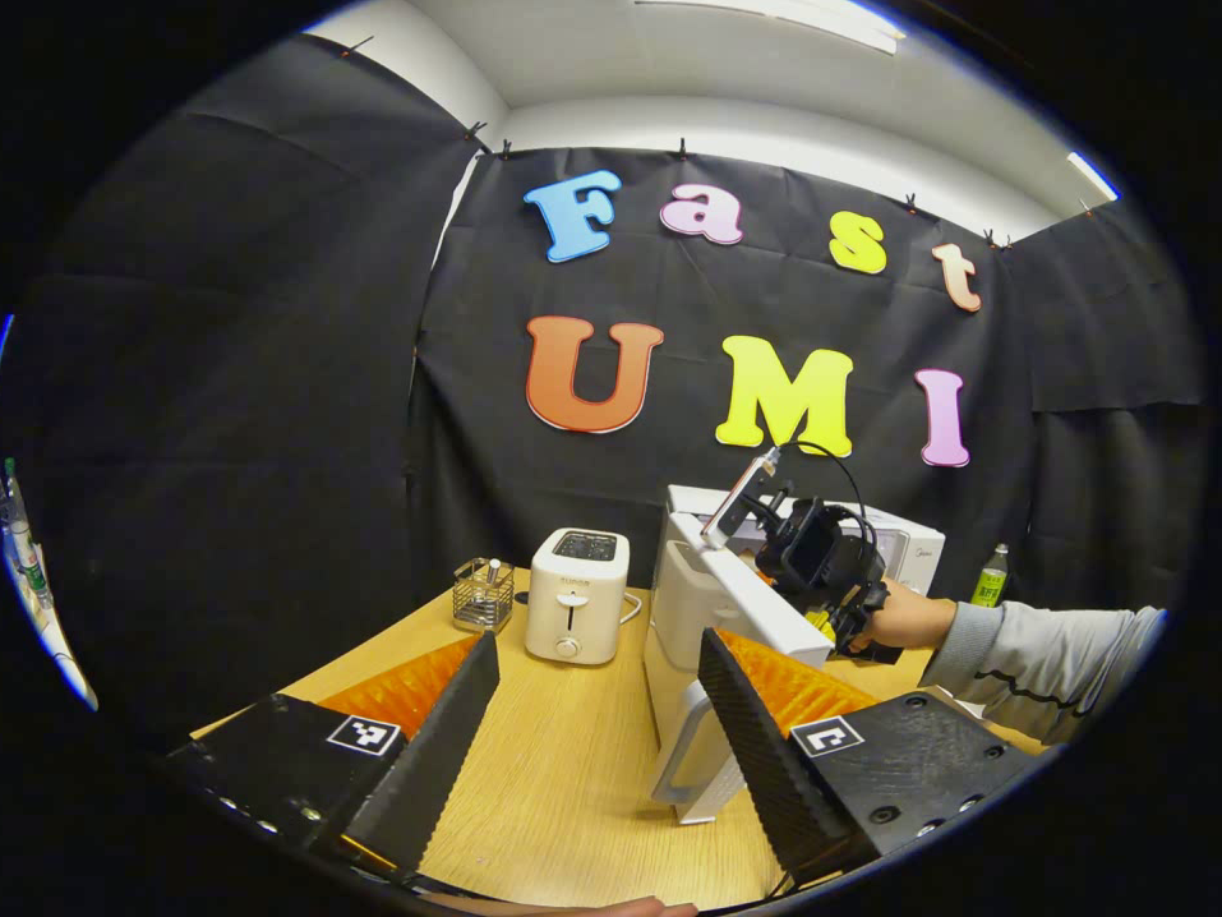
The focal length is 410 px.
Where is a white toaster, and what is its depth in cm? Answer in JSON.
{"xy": [579, 567], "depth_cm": 45.0}
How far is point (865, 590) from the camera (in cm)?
28.3
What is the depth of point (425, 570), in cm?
86.3
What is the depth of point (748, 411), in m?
0.856
